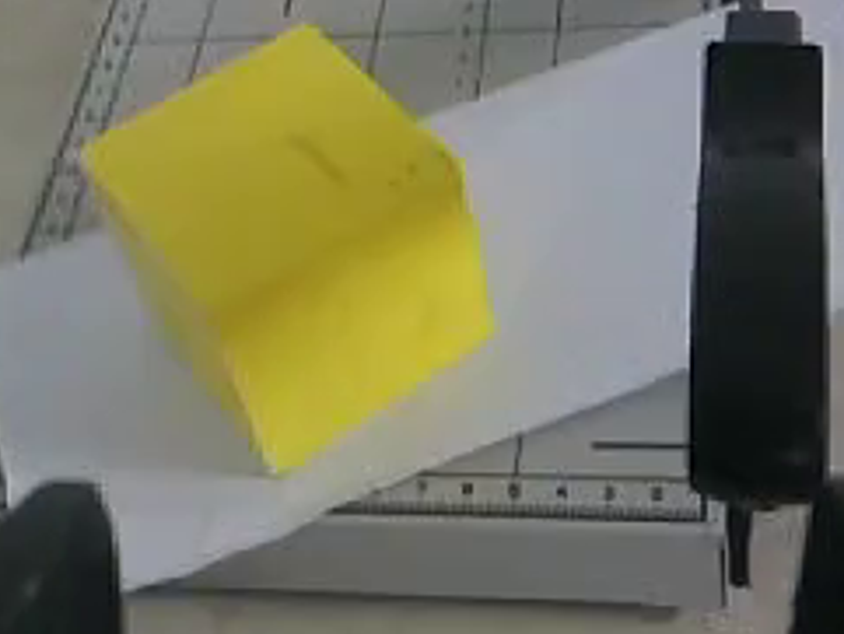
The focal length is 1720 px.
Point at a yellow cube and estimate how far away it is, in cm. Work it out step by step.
Location: (288, 215)
Opposite edges: (202, 77), (406, 392)
Size in pixels = √((406 − 202)² + (392 − 77)²) = 375 px
Physical size ≈ 8.2 cm
Depth = focal length × physical size ÷ size in pixels = 1720 × 8.2 ÷ 375 = 37.6 cm
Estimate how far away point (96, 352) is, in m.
0.404
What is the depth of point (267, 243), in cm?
34.2
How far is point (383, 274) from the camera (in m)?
0.351
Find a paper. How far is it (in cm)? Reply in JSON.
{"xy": [579, 159], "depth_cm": 42.2}
